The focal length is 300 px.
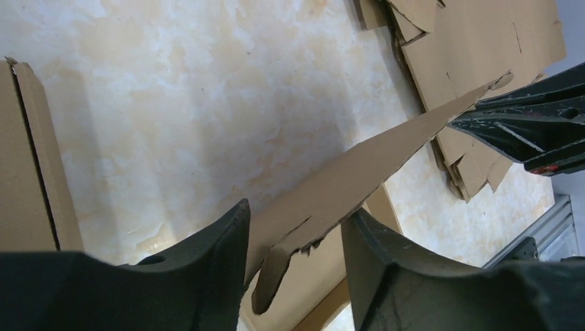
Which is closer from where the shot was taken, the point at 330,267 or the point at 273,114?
the point at 273,114

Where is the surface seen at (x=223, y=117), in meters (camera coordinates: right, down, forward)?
(-0.072, -0.047, 0.291)

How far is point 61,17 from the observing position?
22.9 centimetres

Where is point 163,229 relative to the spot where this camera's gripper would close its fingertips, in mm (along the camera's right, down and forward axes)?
(-117, 37, 111)

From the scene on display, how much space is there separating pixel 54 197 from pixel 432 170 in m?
0.446

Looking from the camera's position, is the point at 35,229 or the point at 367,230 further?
the point at 35,229

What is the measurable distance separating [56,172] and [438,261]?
22.4cm

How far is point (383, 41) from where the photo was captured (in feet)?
1.338

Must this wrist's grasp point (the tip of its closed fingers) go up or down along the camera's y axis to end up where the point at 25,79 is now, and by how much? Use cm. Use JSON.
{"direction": "up", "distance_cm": 6.9}

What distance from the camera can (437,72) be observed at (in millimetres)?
407

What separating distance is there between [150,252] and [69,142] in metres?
0.109

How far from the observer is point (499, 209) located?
0.545 m

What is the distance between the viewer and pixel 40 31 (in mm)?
222

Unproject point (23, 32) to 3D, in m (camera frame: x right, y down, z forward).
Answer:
(-0.201, -0.098, 0.217)

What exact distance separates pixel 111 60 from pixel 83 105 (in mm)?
43

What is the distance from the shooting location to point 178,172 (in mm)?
268

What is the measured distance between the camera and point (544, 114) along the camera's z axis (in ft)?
0.700

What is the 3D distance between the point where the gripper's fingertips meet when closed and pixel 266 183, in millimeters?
166

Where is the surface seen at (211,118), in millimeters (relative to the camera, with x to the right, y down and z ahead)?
(-82, -45, 285)

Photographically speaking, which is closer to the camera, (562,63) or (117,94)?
(117,94)

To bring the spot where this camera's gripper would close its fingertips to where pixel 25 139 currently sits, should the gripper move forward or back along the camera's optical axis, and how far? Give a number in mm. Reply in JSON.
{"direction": "forward", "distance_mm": 19}

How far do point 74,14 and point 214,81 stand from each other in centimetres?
11.7

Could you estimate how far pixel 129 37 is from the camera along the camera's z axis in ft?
0.825

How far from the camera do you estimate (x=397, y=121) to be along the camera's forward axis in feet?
1.362

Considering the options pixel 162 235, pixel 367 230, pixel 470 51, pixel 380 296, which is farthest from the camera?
pixel 470 51

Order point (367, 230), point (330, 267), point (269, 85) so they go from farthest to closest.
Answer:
point (330, 267) → point (269, 85) → point (367, 230)

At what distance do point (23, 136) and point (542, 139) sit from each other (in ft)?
1.179
